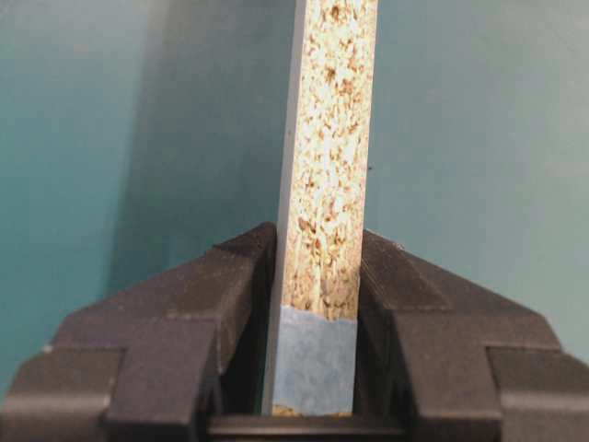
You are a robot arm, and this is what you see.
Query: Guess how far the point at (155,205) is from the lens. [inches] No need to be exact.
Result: Estimated at 6 inches.
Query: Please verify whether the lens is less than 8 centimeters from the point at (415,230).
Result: no
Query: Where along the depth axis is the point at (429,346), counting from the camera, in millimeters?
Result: It's 84 millimeters away.
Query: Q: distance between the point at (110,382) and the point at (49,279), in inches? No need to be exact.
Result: About 3 inches, straight-line.
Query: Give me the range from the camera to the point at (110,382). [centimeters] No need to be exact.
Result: The camera is 8 centimeters from the point at (110,382).
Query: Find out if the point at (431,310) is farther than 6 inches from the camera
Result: no
